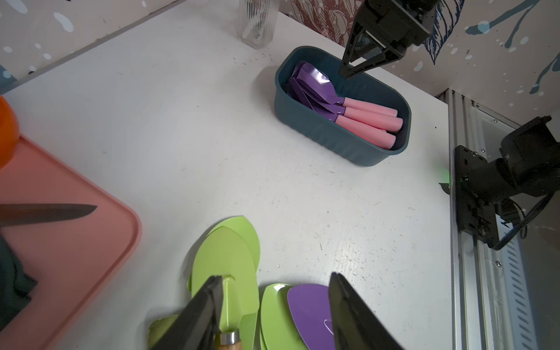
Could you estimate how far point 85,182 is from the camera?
0.801 feet

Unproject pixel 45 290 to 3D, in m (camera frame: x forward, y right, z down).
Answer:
(0.197, -0.232, 0.113)

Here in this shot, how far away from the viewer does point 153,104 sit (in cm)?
32.7

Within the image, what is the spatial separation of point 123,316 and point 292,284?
0.606ft

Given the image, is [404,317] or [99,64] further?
[99,64]

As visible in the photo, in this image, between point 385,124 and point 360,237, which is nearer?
point 360,237

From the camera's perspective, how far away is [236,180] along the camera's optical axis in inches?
11.71

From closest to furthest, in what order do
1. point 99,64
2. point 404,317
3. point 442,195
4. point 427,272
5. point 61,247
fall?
1. point 61,247
2. point 404,317
3. point 427,272
4. point 99,64
5. point 442,195

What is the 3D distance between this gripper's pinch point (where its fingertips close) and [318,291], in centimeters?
17.3

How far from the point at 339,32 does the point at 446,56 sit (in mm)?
289

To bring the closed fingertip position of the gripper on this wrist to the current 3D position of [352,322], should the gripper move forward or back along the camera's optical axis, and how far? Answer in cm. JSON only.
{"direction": "back", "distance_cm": 2.6}

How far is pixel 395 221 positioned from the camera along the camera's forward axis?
1.070 ft

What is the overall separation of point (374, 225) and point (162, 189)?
0.320 meters

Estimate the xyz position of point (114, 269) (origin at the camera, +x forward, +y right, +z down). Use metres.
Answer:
(0.213, -0.176, 0.100)

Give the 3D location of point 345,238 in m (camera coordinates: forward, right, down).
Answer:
(0.293, 0.103, 0.094)

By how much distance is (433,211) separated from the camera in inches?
13.92

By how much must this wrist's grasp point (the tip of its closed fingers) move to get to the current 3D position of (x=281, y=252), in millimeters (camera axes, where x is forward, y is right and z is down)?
(169, 6, 52)

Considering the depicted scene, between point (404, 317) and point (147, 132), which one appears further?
point (147, 132)

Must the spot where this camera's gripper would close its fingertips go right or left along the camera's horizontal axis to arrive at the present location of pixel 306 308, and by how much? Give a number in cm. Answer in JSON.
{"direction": "right", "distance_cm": 3.4}

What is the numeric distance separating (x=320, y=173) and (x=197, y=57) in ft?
1.084

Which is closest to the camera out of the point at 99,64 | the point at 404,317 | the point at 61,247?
the point at 61,247

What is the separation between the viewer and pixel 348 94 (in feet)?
1.348

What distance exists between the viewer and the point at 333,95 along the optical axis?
1.221 ft

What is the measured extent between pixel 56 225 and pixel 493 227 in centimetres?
65.1

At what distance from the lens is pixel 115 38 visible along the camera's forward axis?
0.377m

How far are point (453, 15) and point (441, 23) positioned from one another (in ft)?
0.077

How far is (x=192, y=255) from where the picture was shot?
0.240 meters
